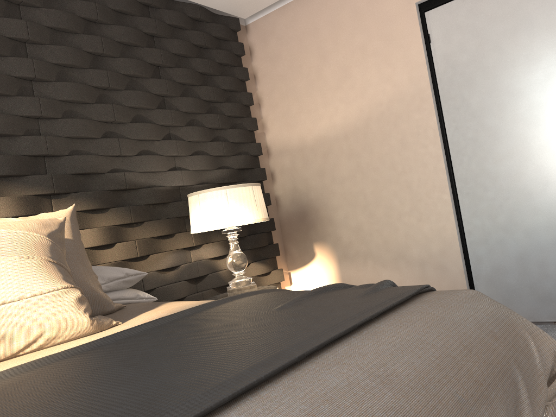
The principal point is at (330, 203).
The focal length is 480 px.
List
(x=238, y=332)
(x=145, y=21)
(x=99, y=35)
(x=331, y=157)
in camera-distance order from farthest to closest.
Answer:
(x=331, y=157)
(x=145, y=21)
(x=99, y=35)
(x=238, y=332)

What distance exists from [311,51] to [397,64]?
0.74 meters

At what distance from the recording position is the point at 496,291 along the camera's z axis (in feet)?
9.78

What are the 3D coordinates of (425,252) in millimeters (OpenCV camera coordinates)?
(631, 326, 3180)

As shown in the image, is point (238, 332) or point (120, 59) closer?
point (238, 332)

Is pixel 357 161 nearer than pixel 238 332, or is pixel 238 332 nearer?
pixel 238 332

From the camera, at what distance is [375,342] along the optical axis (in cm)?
96

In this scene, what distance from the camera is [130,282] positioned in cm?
220

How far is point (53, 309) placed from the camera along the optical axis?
1330mm

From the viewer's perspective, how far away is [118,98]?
283 centimetres

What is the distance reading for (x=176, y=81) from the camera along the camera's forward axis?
318 cm

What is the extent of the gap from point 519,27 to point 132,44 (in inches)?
91.5

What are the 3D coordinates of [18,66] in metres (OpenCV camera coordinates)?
(-1.56, -0.68, 2.38)

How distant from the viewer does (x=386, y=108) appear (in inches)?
128

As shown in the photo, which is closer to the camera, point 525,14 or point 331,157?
point 525,14

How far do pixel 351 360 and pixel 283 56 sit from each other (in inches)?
127

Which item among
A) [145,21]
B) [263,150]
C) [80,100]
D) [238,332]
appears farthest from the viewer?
[263,150]

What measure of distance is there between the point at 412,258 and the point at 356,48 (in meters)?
1.51

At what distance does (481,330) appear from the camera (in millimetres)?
1123

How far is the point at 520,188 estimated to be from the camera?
112 inches

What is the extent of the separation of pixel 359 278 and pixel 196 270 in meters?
1.16

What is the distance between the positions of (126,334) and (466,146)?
2.37 m

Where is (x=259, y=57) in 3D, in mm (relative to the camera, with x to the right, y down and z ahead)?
(-578, -1191, 3883)
